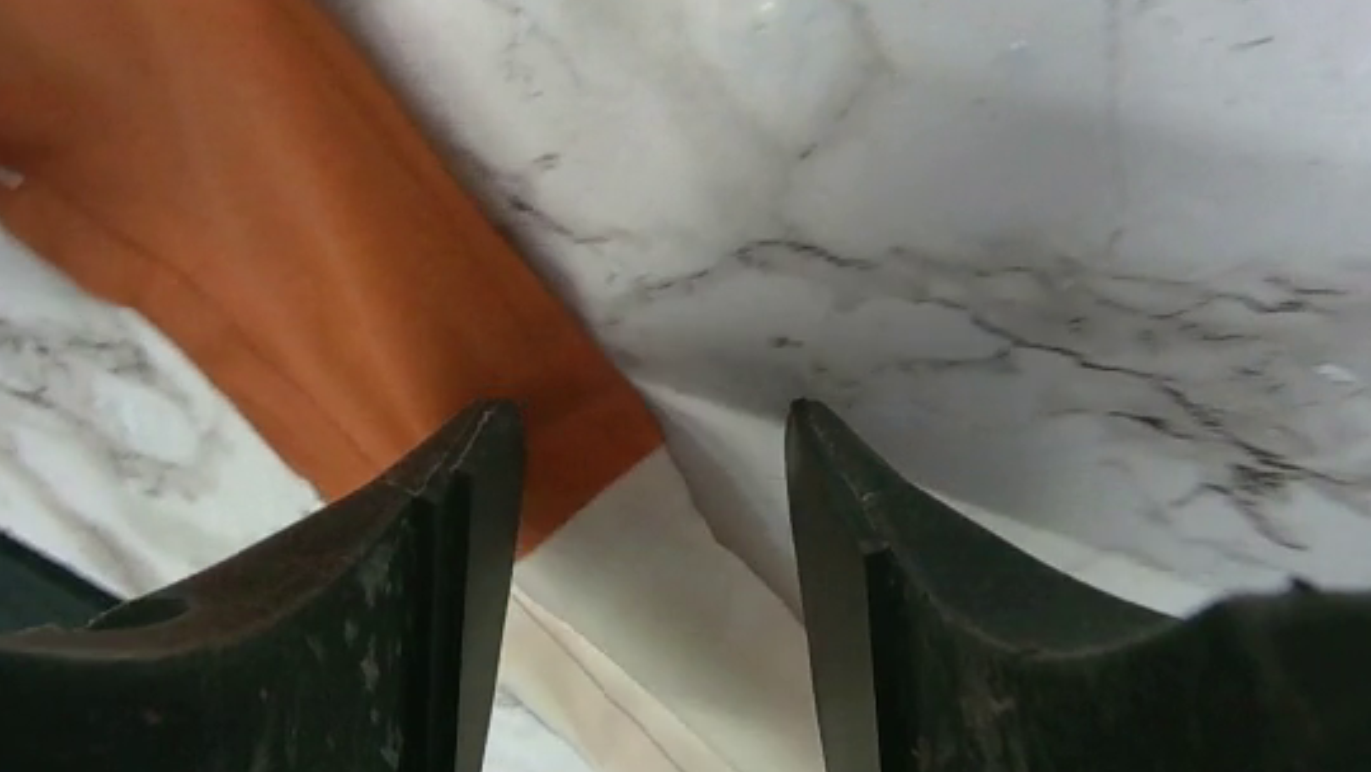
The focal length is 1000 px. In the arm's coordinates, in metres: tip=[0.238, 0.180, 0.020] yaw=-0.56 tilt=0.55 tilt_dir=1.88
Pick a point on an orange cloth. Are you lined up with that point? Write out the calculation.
Orange cloth: at (168, 123)
Spot straight below the gripper: (686, 384)
Offset right in the picture ≈ -0.087 m
Offset up in the picture ≈ 0.037 m
Picture right, in the arm's axes = (cos(yaw), sin(yaw)) = (cos(-0.56), sin(-0.56)) = (0.847, -0.531)
Picture up, in the arm's axes = (-sin(yaw), cos(yaw)) = (0.531, 0.847)
Move = offset right × picture right + offset up × picture up = -0.087 × (0.847, -0.531) + 0.037 × (0.531, 0.847) = (-0.054, 0.078) m
New position = tip + move = (0.238, 0.180) + (-0.054, 0.078) = (0.184, 0.258) m
Distance to move = √((-0.054)² + 0.078²) = 0.095 m
Lined up (within 0.02 m)? 0.095 ≥ 0.02, so no
